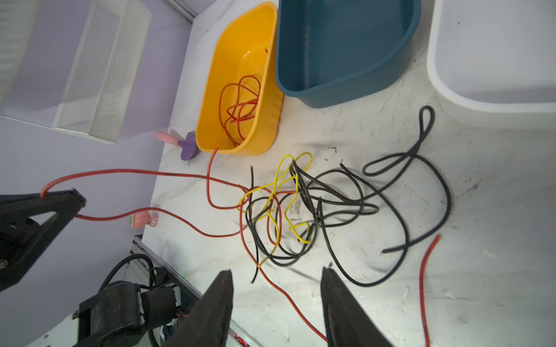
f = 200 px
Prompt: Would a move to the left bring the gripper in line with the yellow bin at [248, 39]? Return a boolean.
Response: true

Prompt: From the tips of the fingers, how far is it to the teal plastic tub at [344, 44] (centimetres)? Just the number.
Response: 30.9

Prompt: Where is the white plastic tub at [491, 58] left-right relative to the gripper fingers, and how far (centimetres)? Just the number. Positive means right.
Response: +21.0

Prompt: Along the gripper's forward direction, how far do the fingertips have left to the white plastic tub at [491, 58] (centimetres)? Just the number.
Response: 14.7

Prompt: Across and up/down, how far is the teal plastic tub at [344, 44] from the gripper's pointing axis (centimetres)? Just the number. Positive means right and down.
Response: (+10.6, -11.1)

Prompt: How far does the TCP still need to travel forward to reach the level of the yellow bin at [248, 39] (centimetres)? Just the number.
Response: 40.0

